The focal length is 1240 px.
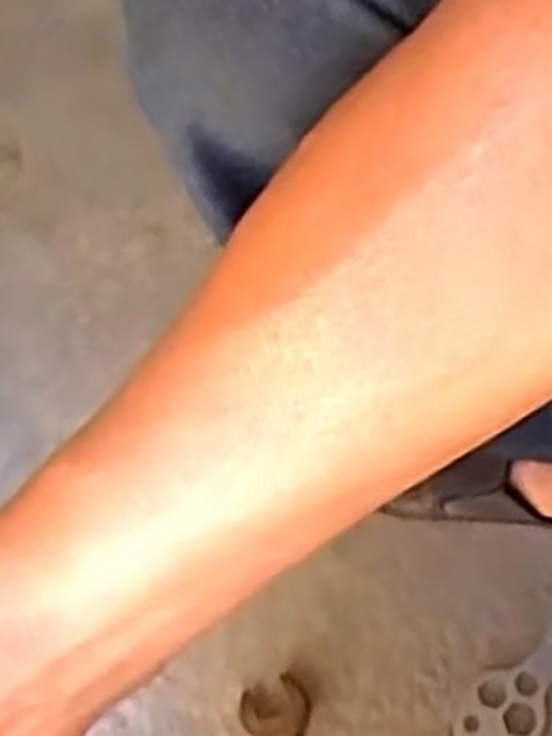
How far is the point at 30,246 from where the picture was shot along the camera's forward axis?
758mm

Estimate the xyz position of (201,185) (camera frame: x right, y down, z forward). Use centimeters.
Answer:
(-1.9, -4.7, 32.1)

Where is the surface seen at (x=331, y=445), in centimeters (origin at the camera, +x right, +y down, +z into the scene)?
(1.3, 1.7, 28.0)

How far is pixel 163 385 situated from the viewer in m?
0.29

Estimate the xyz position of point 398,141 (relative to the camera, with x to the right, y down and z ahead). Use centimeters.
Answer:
(2.4, -4.5, 24.7)

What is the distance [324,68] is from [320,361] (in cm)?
7.0

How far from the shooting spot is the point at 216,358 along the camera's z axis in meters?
0.28

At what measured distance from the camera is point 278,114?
0.969 ft

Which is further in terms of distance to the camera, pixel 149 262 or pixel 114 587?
pixel 149 262

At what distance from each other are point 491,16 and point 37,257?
552 millimetres

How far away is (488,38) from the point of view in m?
0.23

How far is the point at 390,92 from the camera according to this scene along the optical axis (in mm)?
254

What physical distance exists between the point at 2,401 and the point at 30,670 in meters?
0.41

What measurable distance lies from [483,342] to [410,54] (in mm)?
61

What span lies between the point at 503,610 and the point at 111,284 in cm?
29.4

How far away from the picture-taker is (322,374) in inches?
10.55

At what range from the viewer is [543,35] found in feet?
0.75

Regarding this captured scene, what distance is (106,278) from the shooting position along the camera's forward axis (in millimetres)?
746

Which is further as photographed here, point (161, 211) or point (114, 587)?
point (161, 211)

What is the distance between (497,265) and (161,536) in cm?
10.5
